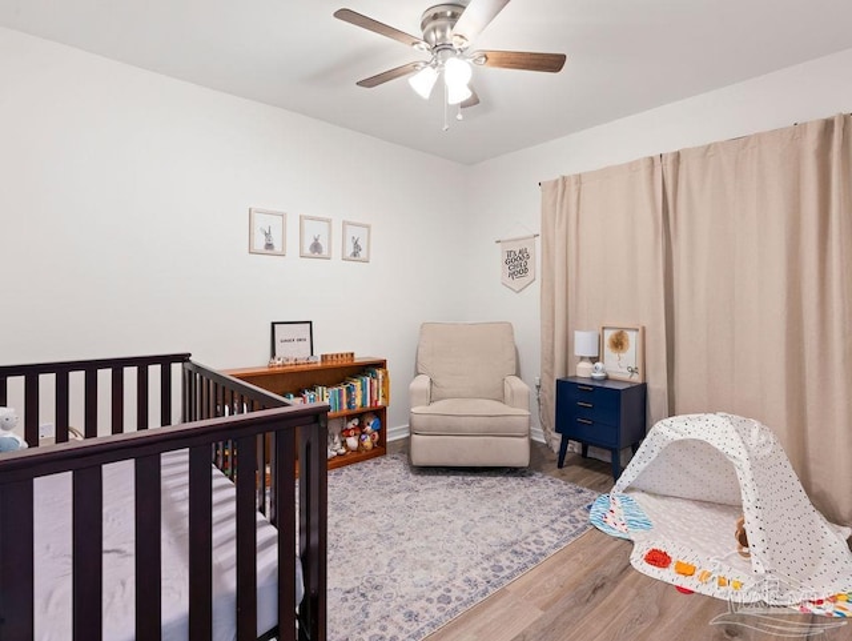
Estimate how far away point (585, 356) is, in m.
3.090
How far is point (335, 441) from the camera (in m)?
3.215
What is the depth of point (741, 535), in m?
1.959
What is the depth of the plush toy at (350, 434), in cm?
323.4
